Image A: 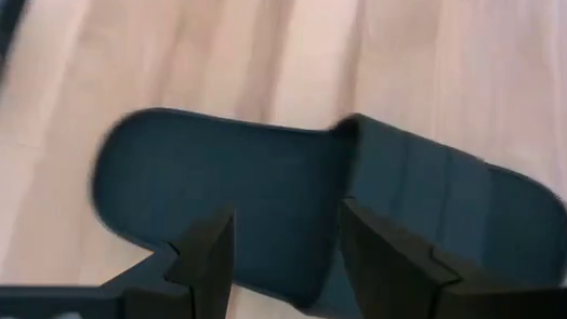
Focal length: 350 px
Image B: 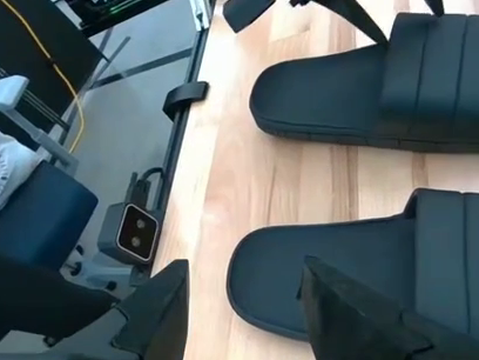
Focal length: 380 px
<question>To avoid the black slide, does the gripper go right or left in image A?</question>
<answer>Right</answer>
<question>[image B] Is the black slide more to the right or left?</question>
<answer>Right</answer>
